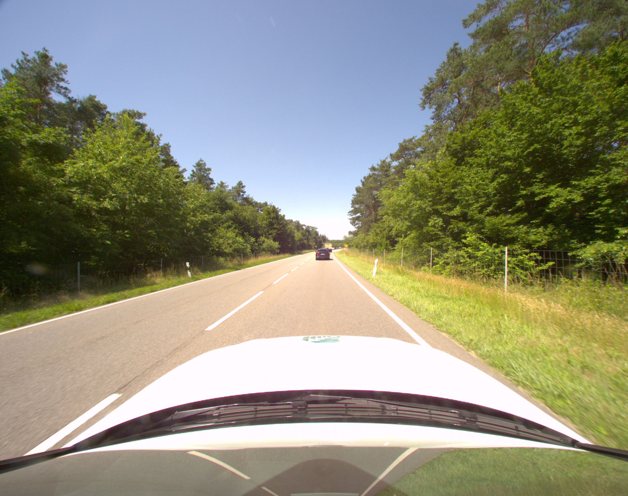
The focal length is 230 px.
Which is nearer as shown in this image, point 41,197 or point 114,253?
point 41,197

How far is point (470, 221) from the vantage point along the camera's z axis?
13.0 meters

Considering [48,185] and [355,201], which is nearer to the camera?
[48,185]

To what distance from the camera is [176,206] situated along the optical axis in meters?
17.6

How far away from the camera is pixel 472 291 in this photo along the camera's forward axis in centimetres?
647

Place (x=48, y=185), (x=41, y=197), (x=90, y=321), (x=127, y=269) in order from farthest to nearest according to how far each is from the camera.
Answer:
(x=127, y=269), (x=48, y=185), (x=41, y=197), (x=90, y=321)

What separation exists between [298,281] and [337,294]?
11.6 feet

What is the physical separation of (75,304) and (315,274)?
9639mm

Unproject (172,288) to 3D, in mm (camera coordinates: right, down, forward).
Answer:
(-5934, 1685, 9586)

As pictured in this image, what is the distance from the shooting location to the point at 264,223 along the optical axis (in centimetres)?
5772

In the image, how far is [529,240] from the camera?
10069 millimetres

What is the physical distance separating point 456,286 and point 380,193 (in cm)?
1233

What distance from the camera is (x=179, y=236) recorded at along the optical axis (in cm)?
1795

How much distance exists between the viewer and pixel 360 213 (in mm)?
56930

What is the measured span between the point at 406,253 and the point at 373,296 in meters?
19.6

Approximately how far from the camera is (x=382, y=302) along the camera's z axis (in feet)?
21.3

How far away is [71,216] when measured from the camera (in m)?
11.8

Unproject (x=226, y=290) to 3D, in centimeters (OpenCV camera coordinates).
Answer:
(-340, 160, 866)

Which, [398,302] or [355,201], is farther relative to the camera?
[355,201]

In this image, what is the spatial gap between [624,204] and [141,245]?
2415cm

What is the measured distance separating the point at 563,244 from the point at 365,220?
45.1 meters

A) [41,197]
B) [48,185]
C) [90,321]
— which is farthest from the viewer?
[48,185]

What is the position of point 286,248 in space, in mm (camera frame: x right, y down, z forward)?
(-8841, 435, 66353)
